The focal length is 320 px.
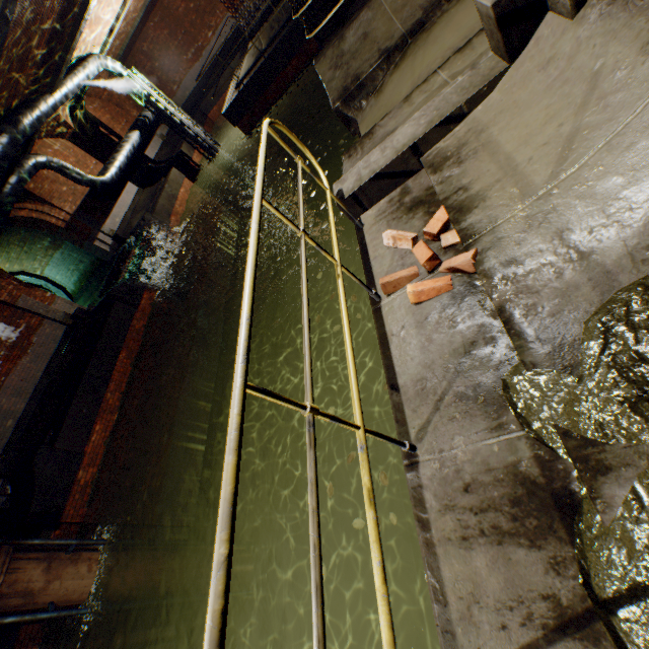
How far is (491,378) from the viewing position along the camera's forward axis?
1873 mm

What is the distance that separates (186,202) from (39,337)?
355 inches

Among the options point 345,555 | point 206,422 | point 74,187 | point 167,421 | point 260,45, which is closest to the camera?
point 345,555

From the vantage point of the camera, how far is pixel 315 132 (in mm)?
14289

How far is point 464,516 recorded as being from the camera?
65.8 inches

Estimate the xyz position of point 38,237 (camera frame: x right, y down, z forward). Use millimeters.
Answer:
(-12759, -3862, 14453)

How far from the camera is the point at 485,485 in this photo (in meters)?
1.67

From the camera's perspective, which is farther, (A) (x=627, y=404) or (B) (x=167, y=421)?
(B) (x=167, y=421)

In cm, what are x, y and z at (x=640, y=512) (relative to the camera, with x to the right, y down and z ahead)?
(115, 68, 118)

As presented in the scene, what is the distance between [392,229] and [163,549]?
8941 millimetres

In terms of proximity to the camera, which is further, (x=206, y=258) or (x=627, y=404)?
(x=206, y=258)

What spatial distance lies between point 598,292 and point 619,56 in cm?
135

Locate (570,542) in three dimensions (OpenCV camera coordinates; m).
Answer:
(1.04, 0.92, 1.38)

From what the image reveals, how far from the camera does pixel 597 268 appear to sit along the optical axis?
161 centimetres

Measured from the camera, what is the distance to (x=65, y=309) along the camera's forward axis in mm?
11992

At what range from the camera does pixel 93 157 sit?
53.2 ft

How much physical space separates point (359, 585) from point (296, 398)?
534 cm

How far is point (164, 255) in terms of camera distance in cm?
1412

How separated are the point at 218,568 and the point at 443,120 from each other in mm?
3332

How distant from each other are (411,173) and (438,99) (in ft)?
2.10

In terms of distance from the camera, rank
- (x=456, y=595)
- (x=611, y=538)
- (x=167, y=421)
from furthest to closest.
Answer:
(x=167, y=421) → (x=456, y=595) → (x=611, y=538)

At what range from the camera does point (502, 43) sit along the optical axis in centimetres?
239

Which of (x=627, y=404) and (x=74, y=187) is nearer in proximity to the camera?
(x=627, y=404)
